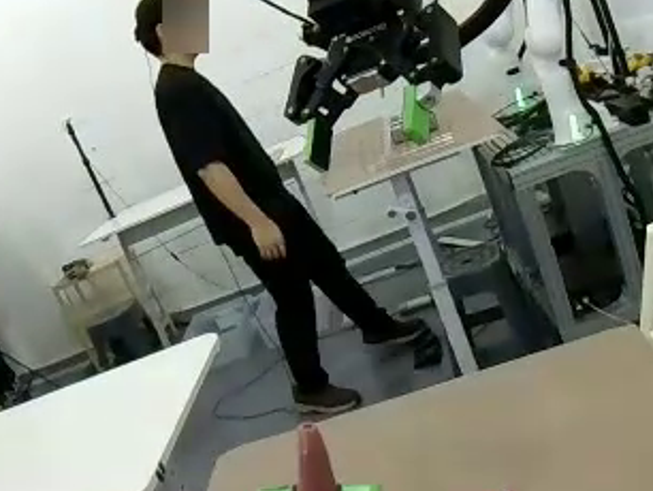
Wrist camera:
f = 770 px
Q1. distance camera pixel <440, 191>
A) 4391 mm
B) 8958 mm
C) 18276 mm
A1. A

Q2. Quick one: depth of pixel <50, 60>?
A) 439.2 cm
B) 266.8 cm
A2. A

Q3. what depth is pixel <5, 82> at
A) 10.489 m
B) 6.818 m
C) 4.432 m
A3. C

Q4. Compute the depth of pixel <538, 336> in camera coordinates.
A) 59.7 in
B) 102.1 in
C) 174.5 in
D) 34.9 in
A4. B

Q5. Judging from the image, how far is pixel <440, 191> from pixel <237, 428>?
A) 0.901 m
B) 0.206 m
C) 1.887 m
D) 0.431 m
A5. C

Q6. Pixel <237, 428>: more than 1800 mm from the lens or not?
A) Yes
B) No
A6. A

